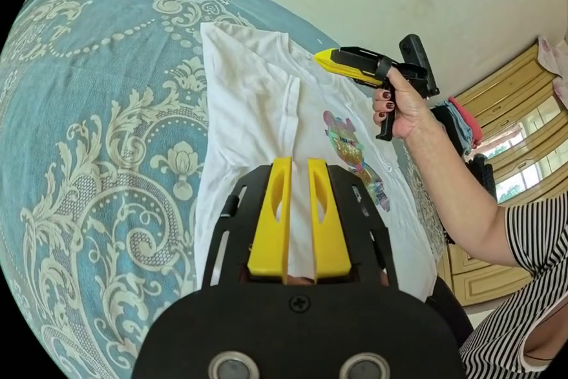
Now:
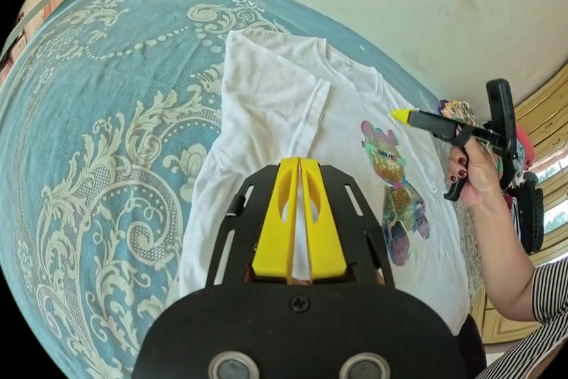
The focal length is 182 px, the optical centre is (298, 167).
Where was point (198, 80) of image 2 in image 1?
[172, 76]
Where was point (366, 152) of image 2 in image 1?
[329, 140]
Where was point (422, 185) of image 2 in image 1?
[379, 166]
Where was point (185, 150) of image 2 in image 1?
[171, 149]
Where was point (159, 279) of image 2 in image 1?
[169, 282]
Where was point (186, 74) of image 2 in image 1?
[159, 70]
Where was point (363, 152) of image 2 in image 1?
[327, 140]
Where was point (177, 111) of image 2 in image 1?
[155, 110]
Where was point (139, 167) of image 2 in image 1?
[126, 172]
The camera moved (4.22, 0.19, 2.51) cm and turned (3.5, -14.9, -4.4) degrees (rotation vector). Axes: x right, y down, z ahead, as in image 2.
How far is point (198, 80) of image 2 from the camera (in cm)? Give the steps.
Match in image 1: (172, 76)
Lens distortion: too large to triangulate
Estimated depth ≈ 25.2 cm
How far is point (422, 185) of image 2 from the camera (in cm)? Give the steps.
Match in image 1: (379, 166)
Lens distortion: too large to triangulate
Estimated depth ≈ 43.8 cm
